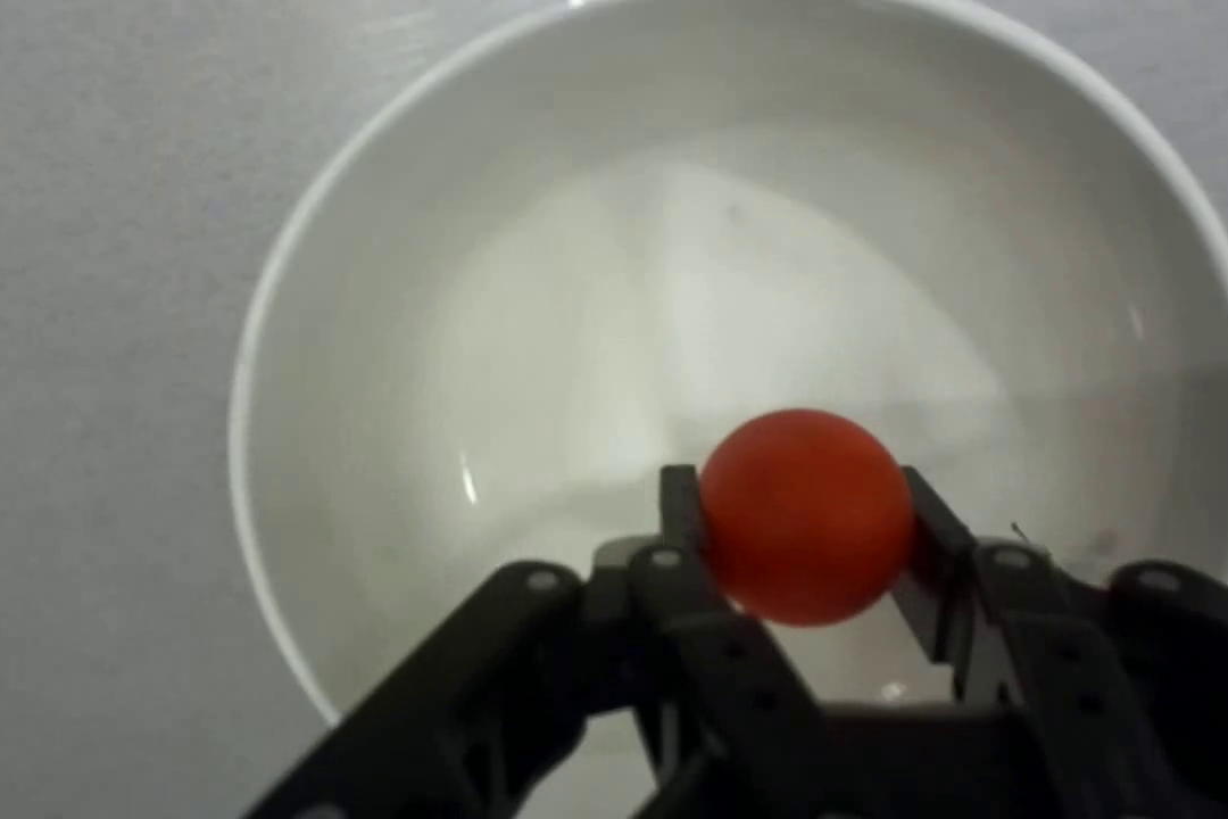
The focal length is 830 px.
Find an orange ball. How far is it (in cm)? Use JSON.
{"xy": [807, 516], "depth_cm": 14.6}
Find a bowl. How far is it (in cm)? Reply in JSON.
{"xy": [536, 331], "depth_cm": 20.1}
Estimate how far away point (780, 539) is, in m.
0.146
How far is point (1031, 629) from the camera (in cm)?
10.1
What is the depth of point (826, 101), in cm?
15.9
